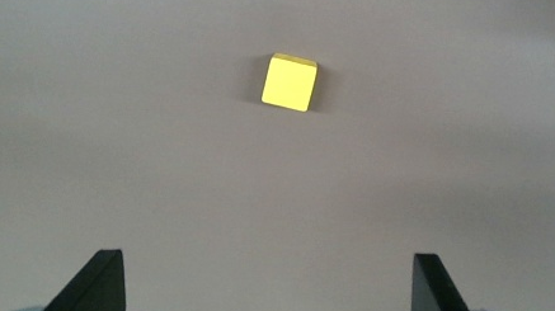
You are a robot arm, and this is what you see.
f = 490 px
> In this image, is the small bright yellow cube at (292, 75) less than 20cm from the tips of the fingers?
No.
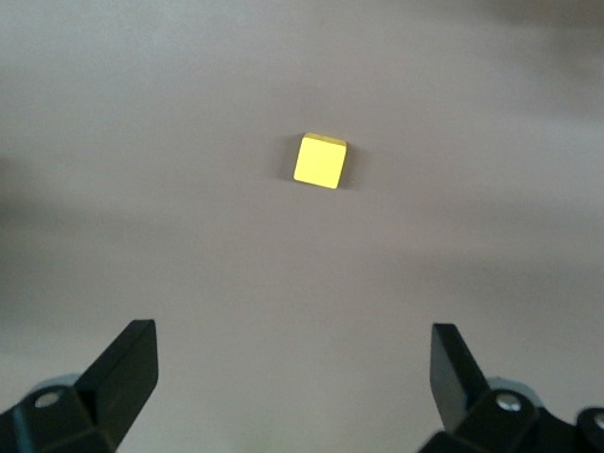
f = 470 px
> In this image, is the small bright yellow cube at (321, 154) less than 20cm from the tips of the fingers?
No.
